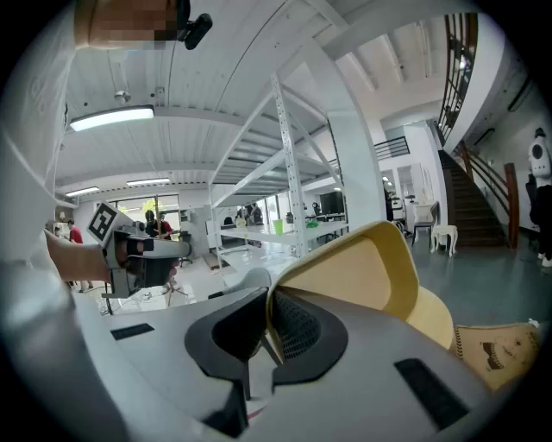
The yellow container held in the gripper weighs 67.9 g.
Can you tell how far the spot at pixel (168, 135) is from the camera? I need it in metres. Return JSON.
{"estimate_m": 1.69}
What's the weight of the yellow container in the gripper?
The yellow container weighs 67.9 g.
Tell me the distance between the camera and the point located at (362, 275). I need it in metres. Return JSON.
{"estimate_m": 0.14}
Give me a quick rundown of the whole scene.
A gripper's jaws are holding a yellow container in the foreground. Behind it is a large white room with metal shelving, ceiling lights and a staircase on the right. Part of another gripper-like device with a square marker on it is visible on the left.
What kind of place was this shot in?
An indoor workshop or lab-like space
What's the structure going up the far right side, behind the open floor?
It's a dark staircase with a wooden railing.
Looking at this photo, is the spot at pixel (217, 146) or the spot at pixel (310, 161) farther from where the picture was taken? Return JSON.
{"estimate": "spot at pixel (217, 146)"}
